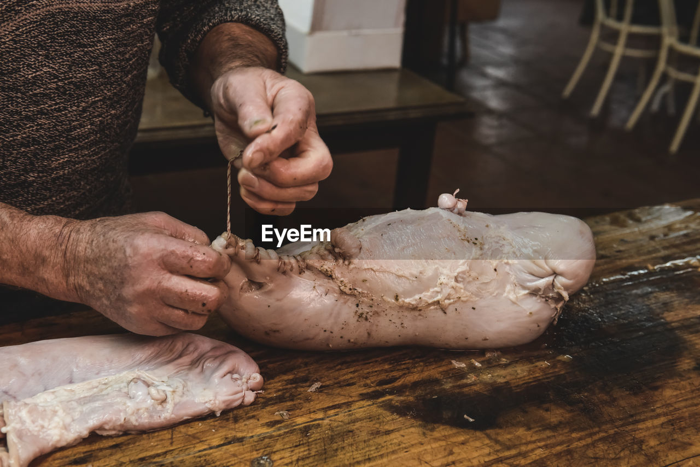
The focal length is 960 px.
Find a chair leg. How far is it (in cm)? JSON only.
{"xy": [649, 87], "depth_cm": 192.7}
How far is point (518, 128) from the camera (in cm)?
194.8
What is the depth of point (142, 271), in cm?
61.8
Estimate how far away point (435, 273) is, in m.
0.738
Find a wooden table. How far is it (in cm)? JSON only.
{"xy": [337, 123], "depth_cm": 108.3}
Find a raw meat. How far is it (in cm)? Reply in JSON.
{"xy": [412, 281], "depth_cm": 73.6}
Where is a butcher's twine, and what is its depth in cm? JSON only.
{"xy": [229, 194], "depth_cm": 64.8}
